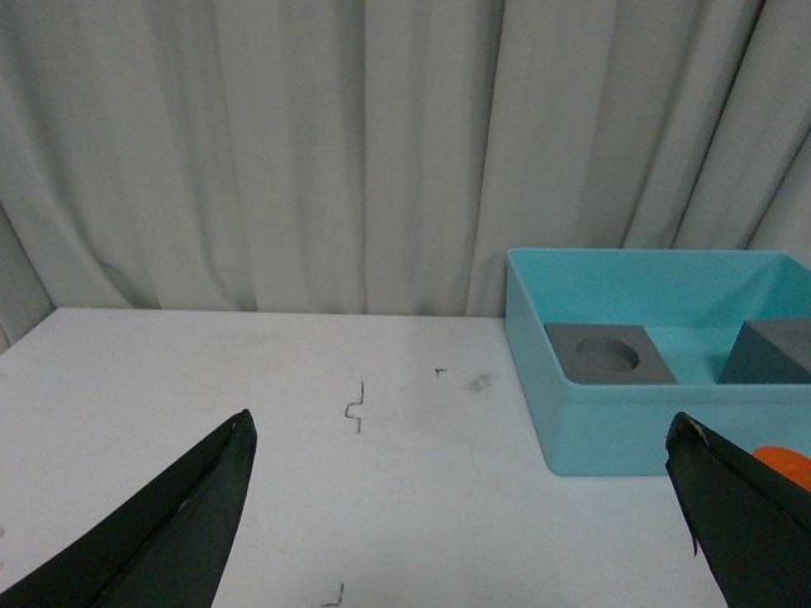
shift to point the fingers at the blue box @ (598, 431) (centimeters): right by 13.8, then down by 20.0
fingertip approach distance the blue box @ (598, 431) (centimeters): 20.8
